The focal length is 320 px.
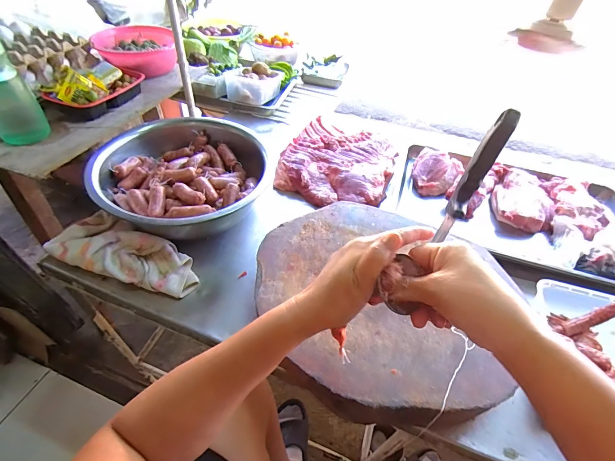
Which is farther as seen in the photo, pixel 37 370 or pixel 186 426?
pixel 37 370

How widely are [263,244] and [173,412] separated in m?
0.325

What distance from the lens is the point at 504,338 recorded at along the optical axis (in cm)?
24.3

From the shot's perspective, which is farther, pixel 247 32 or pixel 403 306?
pixel 247 32

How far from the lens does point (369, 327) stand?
489mm

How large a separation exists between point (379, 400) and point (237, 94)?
1.007m

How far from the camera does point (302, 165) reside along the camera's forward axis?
0.841 m

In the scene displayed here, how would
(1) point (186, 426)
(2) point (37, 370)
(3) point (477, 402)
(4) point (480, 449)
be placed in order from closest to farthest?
(1) point (186, 426)
(3) point (477, 402)
(4) point (480, 449)
(2) point (37, 370)

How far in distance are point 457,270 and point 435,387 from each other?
24.6cm

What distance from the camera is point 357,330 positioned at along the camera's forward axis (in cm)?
48.4

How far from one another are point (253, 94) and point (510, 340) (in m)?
1.039

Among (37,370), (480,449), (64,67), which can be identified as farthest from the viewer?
(37,370)

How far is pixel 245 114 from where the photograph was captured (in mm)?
1087

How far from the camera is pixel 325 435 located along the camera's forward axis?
1091mm

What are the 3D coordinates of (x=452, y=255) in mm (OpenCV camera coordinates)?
(128, 22, 280)

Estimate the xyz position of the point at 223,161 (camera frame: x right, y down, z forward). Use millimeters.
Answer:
(-210, -173, 801)

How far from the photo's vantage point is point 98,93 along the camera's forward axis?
726mm

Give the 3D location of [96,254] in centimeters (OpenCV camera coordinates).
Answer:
(-40.1, 4.7, 60.7)

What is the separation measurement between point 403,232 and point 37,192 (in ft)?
2.934

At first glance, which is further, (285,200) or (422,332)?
(285,200)

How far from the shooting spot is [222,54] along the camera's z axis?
1.265 meters

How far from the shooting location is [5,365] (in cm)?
106.8

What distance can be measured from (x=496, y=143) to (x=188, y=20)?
5.044 feet
